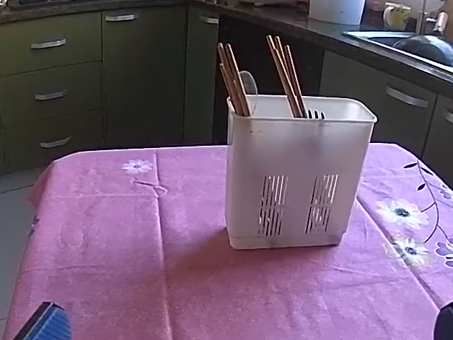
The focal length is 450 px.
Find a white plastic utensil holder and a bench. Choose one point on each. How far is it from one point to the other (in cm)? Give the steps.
White plastic utensil holder: pixel (299, 175), depth ≈ 44.4 cm
Bench: pixel (184, 326), depth ≈ 38.5 cm
Difference in the image plane ≈ 17.6 cm
Depth difference = 44.4 − 38.5 = 5.9 cm
Straight-line distance = √(difference in the image plane² + depth difference²) = √(17.6² + 5.9²) = 18.6 cm
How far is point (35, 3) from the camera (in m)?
1.566
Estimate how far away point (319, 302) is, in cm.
42.7
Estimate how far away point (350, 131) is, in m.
0.425
